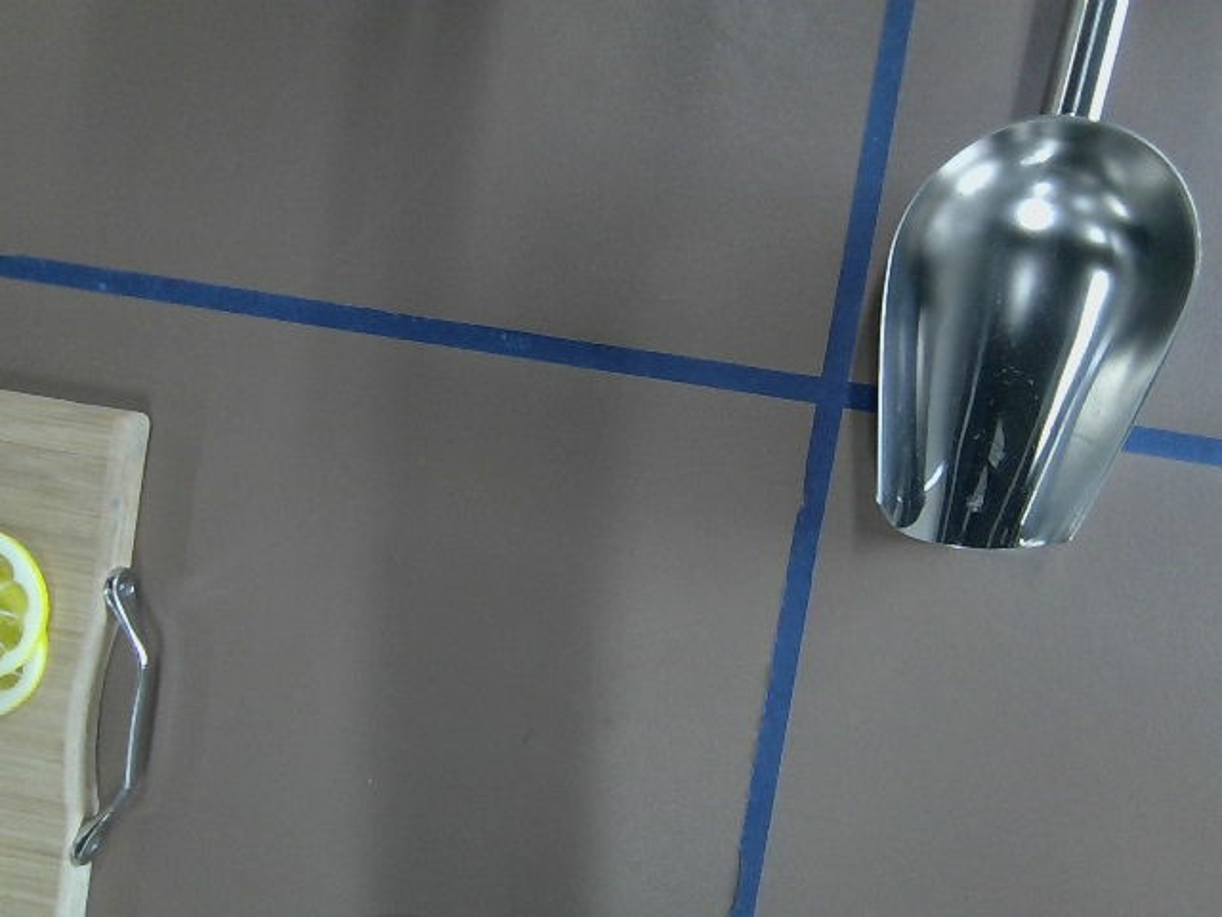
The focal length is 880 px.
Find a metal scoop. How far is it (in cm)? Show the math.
Pixel: (1012, 325)
Edges: (945, 543), (1116, 50)
Size in pixels = √((1116 − 945)² + (543 − 50)²) = 522 px
Actual size ≈ 18.8 cm
Distance from the camera = focal length × actual size ÷ size in pixels = 880 × 18.8 ÷ 522 = 31.7 cm
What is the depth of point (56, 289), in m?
0.350
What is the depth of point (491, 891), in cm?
34.9
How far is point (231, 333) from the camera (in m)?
0.346
